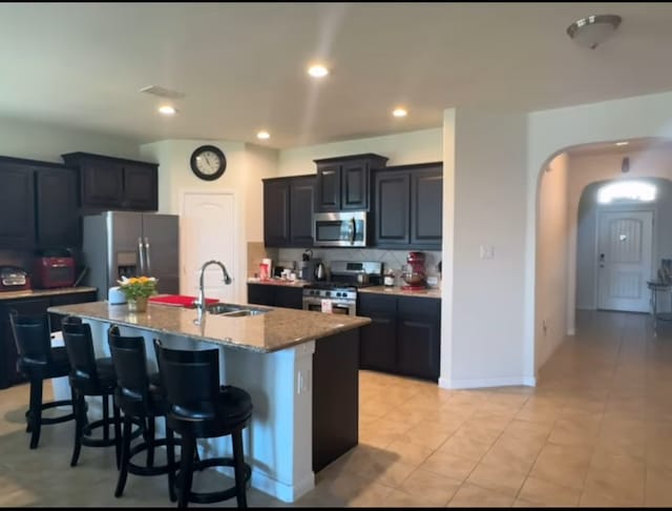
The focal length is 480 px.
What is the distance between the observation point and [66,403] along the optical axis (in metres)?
3.55

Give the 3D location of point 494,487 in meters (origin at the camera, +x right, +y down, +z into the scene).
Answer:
(0.90, 1.32, 2.73)

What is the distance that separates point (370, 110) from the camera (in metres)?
4.48

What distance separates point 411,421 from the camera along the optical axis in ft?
12.2

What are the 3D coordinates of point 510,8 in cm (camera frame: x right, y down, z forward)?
(89, -126, 244)

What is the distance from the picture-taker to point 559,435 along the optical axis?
344 centimetres

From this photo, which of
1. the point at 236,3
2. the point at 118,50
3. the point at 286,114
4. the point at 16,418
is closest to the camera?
the point at 236,3

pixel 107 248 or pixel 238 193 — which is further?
pixel 238 193

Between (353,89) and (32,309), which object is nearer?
(353,89)

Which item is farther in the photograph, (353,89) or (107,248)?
(107,248)

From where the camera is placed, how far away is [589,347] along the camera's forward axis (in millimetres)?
6203

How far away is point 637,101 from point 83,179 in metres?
5.49

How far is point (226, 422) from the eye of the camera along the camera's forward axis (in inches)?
94.1

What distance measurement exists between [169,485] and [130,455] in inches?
11.7

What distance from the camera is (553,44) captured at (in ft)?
9.53

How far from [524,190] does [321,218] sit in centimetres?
233

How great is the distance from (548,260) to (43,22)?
5.11m

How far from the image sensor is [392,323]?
4887mm

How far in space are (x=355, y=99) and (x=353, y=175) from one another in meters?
1.44

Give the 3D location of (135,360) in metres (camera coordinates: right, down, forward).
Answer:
(-1.08, 0.56, 2.57)

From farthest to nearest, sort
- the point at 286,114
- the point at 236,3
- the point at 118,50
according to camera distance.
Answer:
the point at 286,114, the point at 118,50, the point at 236,3

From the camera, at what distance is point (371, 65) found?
326cm

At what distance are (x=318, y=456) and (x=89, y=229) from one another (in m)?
3.86
